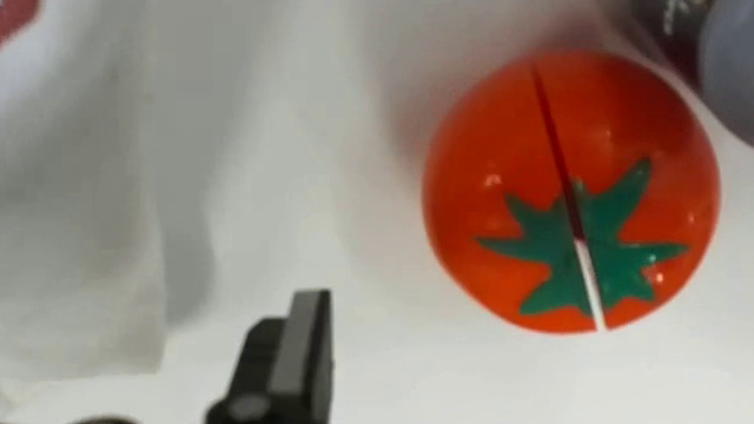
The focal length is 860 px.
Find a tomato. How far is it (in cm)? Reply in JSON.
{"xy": [571, 184], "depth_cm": 16.0}
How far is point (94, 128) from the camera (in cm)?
11.8
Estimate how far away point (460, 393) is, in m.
0.248
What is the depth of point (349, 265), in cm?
22.1
